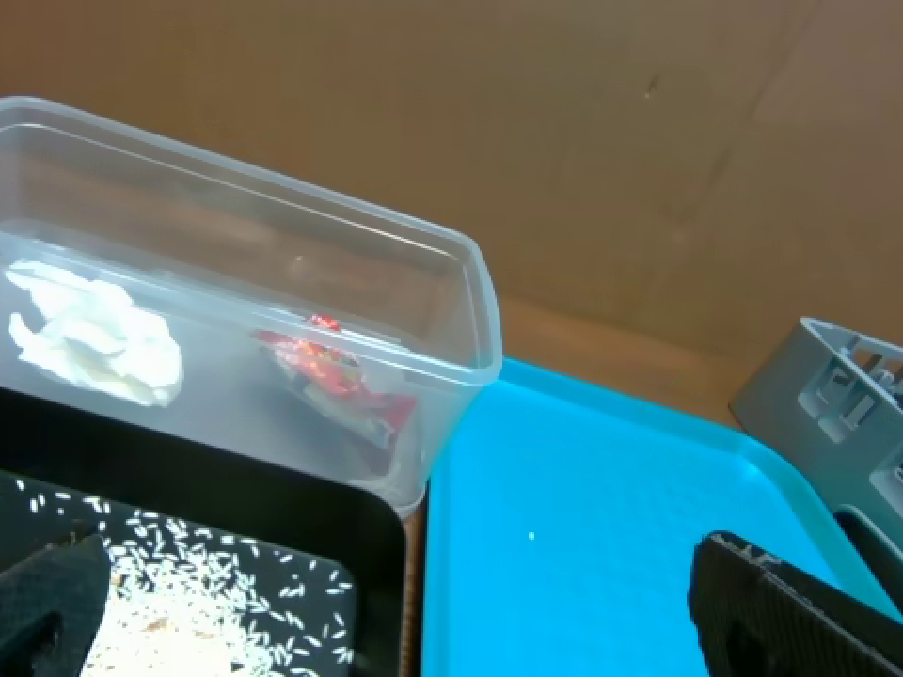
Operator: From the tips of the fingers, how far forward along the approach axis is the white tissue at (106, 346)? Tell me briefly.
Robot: 174 mm from the fingertips.
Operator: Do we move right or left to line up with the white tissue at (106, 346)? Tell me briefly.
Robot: Confirmed: left.
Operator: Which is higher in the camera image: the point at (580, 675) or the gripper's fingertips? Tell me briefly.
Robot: In the camera image, the gripper's fingertips appear higher than the point at (580, 675).
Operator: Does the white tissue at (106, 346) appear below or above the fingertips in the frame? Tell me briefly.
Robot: The white tissue at (106, 346) appears above the fingertips in the frame.
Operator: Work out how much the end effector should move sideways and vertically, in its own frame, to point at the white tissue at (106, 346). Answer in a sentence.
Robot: The gripper should go 133 mm to the left and 51 mm down.
